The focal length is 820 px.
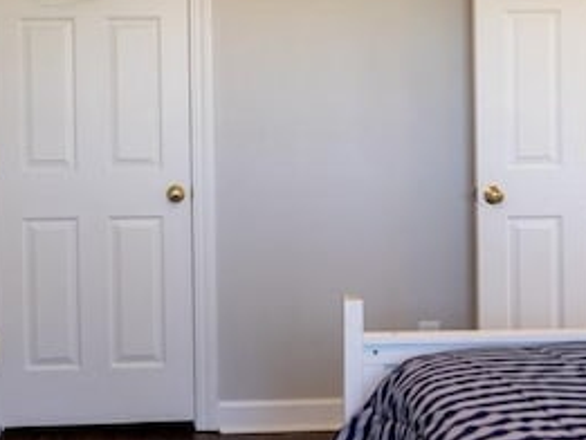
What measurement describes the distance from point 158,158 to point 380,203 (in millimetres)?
870

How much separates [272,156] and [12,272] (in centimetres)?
108

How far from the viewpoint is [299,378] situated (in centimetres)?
320

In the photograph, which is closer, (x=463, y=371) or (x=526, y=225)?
(x=463, y=371)

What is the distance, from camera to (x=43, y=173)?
3.04 meters

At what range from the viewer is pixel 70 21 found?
2999 mm

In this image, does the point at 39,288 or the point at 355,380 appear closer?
the point at 355,380

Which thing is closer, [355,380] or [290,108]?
[355,380]

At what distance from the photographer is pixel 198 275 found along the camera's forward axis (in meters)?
3.12

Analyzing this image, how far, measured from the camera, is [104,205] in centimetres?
307

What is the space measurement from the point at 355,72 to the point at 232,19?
51cm

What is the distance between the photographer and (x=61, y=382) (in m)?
3.11

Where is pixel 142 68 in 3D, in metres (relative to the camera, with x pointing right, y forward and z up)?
(-0.57, 3.03, 0.57)

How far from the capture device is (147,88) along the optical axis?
9.99 feet

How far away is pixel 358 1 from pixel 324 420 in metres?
1.62

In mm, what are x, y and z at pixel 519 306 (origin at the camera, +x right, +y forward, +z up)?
(831, 3073, -315)

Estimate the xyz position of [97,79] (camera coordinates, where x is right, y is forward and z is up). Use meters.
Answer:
(-0.73, 3.02, 0.53)

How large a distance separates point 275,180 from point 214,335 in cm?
64

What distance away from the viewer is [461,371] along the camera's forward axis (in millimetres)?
1546

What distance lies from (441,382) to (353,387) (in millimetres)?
282

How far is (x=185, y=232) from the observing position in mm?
3107
